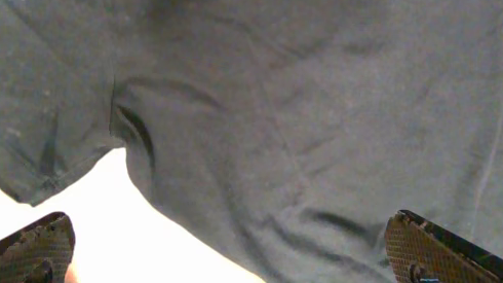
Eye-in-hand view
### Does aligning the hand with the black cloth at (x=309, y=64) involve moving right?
yes

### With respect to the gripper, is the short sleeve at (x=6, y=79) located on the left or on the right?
left

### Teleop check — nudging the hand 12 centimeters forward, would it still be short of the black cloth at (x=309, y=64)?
yes

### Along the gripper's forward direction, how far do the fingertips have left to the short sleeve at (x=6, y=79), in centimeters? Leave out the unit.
12.2

